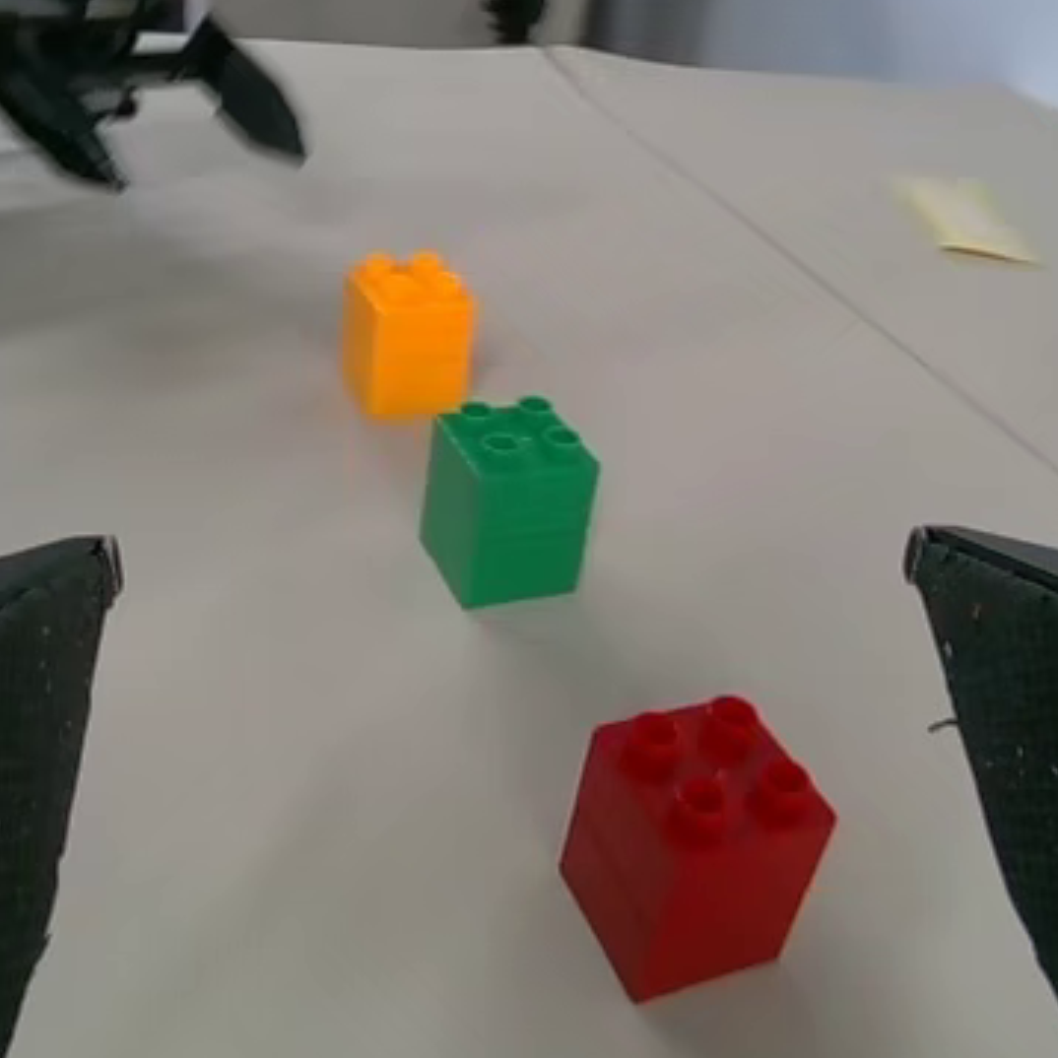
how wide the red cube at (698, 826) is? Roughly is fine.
2 inches or so.
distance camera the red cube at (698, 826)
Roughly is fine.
Estimated at 7 inches.
